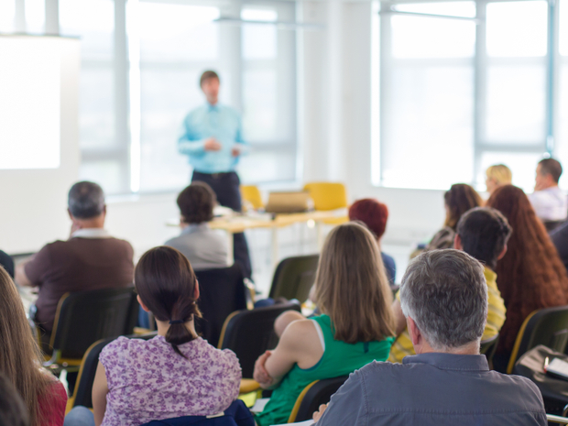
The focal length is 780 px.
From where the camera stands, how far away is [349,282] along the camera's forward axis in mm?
2431

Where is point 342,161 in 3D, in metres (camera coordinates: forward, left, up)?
(9.96, -0.75, 0.66)

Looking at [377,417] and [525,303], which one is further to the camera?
[525,303]

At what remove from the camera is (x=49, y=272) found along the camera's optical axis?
3.57 m

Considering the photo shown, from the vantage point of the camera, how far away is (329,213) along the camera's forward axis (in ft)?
22.0

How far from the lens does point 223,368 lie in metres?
2.13

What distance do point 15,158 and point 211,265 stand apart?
2873 millimetres

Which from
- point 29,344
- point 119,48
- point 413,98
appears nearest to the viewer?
point 29,344

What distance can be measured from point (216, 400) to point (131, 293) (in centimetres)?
156

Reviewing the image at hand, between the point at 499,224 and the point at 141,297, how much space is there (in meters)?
1.44

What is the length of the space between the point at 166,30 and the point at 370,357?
6453 mm

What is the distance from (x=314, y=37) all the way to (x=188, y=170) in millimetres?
2430

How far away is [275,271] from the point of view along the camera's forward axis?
13.7 ft

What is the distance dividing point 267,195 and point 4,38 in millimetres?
3775

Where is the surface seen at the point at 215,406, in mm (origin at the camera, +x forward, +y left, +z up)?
(2097, 184, -521)

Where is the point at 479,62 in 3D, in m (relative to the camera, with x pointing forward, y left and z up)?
(8.93, -2.26, 1.74)

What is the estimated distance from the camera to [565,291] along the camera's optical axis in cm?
338

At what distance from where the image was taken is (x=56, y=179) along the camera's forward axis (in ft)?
21.4

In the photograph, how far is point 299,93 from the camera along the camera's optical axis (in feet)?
31.3

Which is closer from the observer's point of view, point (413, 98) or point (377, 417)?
point (377, 417)

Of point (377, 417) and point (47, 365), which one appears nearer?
point (377, 417)

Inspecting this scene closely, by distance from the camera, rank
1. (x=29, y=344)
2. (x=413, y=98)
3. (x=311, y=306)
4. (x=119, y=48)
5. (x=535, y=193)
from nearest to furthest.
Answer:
(x=29, y=344)
(x=311, y=306)
(x=535, y=193)
(x=119, y=48)
(x=413, y=98)

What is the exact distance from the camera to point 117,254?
3.73 m
